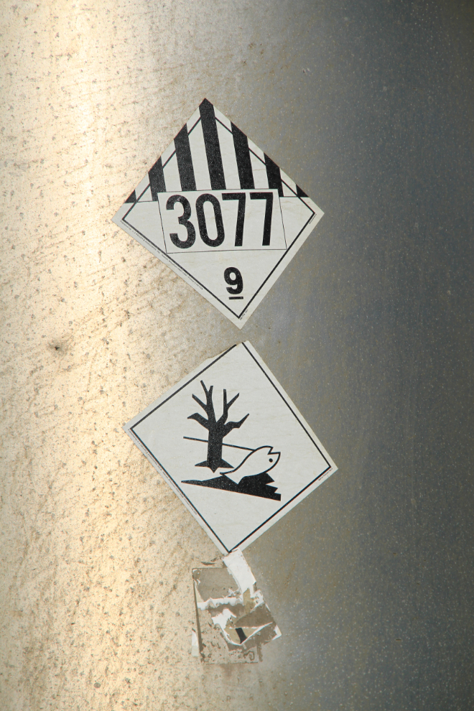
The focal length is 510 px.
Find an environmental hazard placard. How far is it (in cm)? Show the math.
Location: (219, 213)
Edges: (176, 136), (266, 291)
Size in the image = √((266 − 176)² + (291 − 136)²) = 179 px
Physical size ≈ 28.7 cm
Depth = focal length × physical size / size in the image = 510 × 28.7 / 179 = 81.8 cm
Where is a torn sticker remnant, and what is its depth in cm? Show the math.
Location: (231, 612)
Edges: (222, 558), (240, 663)
Size in the image = √((240 − 222)² + (663 − 558)²) = 107 px
Physical size ≈ 16.6 cm
Depth = focal length × physical size / size in the image = 510 × 16.6 / 107 = 79.1 cm
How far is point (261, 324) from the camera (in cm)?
82.0
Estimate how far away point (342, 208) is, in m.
0.84
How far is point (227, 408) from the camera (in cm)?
81.5
